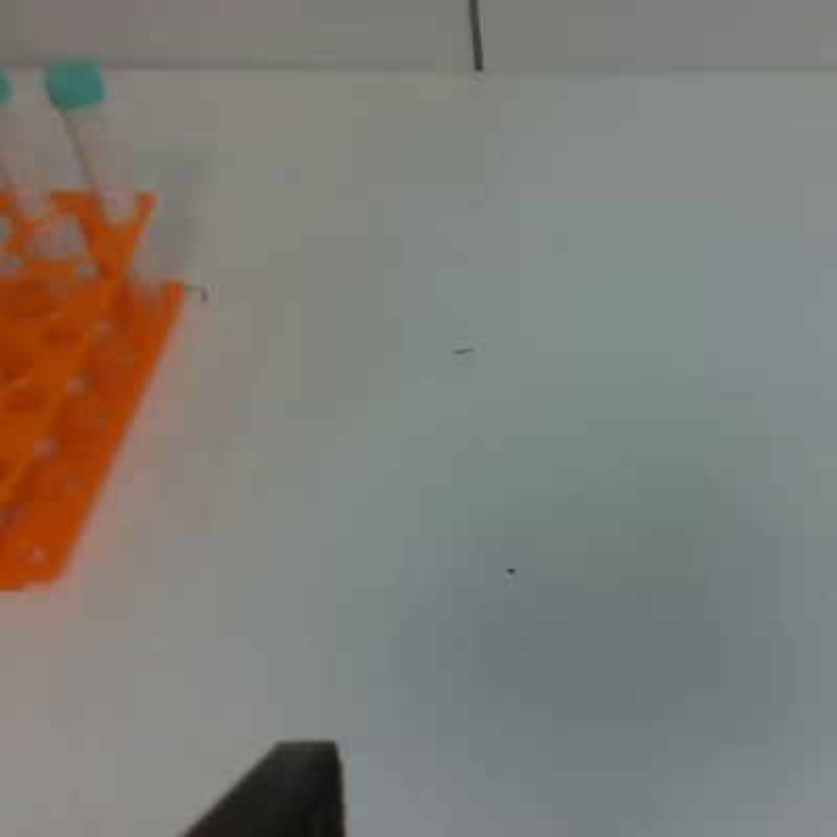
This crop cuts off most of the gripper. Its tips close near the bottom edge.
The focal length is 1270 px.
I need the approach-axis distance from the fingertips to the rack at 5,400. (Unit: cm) 32.9 centimetres.
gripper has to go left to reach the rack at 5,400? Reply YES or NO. YES.
